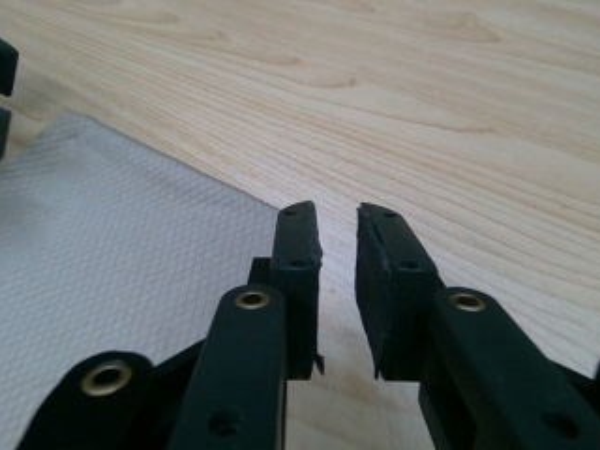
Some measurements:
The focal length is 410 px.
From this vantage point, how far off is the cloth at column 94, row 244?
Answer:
15.5 centimeters
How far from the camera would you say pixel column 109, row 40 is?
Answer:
23.0 centimeters
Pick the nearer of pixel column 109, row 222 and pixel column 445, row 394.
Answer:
pixel column 445, row 394
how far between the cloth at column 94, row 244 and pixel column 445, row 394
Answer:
13.7 centimeters
